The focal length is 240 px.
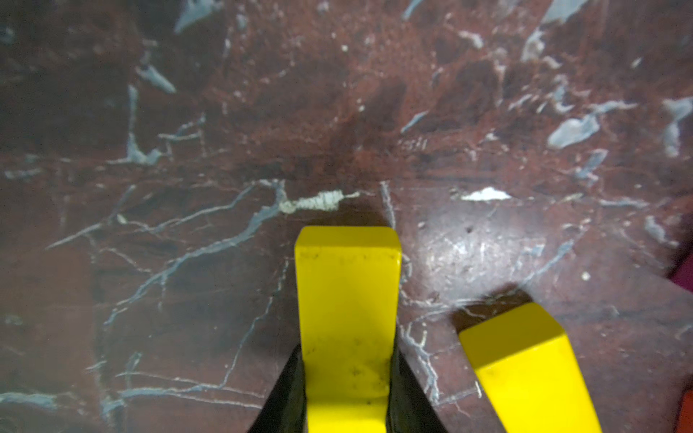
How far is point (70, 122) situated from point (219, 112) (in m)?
0.044

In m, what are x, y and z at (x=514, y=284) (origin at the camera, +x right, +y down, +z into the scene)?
(0.059, 0.023, 0.085)

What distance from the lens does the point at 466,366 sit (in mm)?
98

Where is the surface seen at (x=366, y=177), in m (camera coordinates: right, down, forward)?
(0.006, -0.011, 0.074)

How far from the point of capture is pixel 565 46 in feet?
0.204

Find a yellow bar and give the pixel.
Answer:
(347,300)

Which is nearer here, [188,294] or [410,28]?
[410,28]

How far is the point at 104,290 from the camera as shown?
0.297 feet

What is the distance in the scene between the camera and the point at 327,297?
7.1 centimetres

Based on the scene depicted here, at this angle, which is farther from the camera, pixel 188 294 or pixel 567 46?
pixel 188 294

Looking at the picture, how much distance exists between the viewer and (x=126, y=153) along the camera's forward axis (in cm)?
7.3

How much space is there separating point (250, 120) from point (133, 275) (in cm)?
7.0

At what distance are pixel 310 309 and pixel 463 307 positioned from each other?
5.6cm

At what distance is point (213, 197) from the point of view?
0.077 meters

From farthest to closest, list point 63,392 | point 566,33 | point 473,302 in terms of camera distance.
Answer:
point 63,392, point 473,302, point 566,33

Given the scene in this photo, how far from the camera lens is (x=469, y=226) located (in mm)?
79

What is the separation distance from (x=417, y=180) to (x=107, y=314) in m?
0.125

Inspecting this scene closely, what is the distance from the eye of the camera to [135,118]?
7.0 cm
